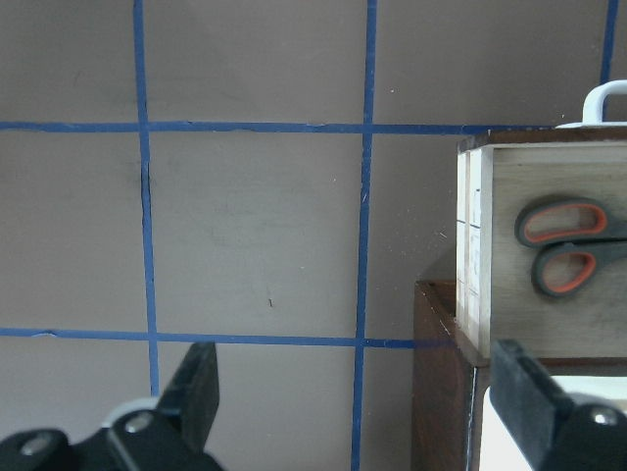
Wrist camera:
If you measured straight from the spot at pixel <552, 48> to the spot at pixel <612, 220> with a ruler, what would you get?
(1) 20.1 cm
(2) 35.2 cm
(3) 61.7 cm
(1) 20.1 cm
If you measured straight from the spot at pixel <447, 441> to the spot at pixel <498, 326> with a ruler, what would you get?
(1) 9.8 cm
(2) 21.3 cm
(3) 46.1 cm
(1) 9.8 cm
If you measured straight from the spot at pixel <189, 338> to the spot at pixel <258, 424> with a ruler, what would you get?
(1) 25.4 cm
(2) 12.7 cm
(2) 12.7 cm
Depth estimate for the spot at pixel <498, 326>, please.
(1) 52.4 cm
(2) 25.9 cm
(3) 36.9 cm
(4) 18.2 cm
(3) 36.9 cm
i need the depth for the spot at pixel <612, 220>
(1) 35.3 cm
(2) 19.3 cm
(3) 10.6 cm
(1) 35.3 cm
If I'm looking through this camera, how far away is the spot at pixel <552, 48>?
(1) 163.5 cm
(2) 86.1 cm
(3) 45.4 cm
(3) 45.4 cm
